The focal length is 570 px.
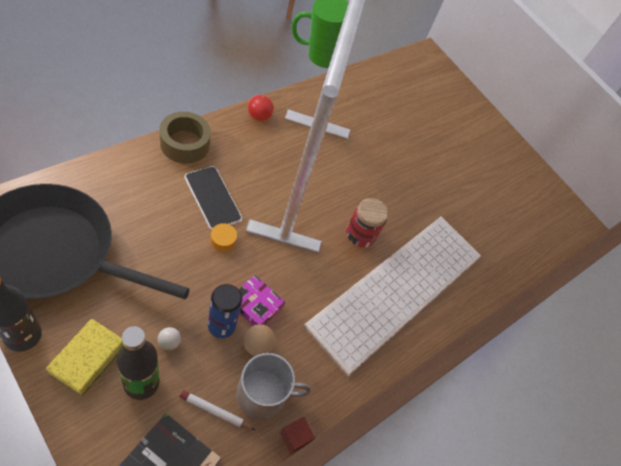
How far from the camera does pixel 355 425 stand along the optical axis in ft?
1.62

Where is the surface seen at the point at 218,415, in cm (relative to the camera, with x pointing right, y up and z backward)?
(-15.8, -31.5, -99.9)

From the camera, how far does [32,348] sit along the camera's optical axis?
100.9 centimetres

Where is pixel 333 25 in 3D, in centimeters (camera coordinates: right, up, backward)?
(4.1, 37.0, -101.7)

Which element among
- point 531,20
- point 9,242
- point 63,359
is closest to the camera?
point 63,359

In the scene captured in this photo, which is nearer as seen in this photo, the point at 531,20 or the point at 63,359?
the point at 63,359

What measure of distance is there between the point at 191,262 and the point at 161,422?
0.31m

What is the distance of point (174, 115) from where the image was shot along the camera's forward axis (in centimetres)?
126.3

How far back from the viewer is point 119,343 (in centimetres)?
100.9

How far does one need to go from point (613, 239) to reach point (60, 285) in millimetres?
918

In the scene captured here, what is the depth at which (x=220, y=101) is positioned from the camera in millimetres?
2554

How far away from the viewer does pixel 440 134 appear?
146.6 cm

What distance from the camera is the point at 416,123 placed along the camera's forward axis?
146.8 cm

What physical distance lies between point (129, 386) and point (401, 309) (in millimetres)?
538

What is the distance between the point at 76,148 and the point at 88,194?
1.23m

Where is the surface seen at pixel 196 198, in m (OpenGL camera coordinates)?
(-0.239, 0.073, -1.215)

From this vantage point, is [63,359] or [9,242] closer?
[63,359]

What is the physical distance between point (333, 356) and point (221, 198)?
411 mm

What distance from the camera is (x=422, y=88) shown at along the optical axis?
1.54 metres

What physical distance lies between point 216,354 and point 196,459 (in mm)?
186

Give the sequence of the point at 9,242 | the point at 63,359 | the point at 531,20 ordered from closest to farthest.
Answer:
the point at 63,359, the point at 9,242, the point at 531,20

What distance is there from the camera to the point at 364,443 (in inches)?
75.64
